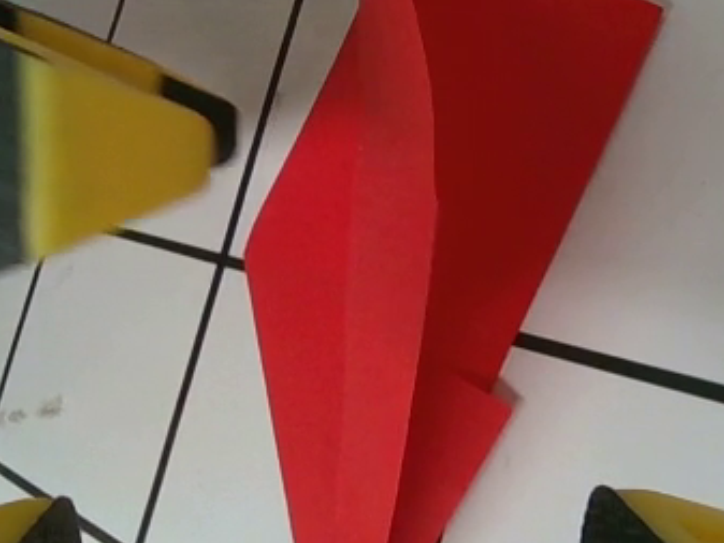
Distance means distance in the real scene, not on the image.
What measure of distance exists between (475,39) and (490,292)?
0.072 m

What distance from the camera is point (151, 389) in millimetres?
285

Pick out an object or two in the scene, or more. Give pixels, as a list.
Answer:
- plane [426,241]

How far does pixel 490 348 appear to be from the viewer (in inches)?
8.52

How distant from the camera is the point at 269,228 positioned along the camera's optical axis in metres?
0.268

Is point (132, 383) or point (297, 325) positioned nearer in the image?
point (297, 325)

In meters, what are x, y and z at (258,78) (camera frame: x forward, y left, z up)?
(0.285, 0.035, 0.066)

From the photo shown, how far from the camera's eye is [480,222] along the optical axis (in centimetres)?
22.2

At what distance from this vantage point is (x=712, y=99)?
7.86 inches

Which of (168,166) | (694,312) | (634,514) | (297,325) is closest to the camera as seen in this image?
(634,514)

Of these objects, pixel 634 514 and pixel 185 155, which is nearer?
pixel 634 514

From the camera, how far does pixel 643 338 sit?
19.8 cm

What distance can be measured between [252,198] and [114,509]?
0.114 meters

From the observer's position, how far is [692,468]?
0.187 meters

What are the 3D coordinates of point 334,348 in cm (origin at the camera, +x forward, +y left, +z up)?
(24.5, 0.8, -2.2)

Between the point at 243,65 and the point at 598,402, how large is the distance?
0.166 metres

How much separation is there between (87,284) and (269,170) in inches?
3.65

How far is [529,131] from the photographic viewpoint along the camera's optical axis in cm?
22.2
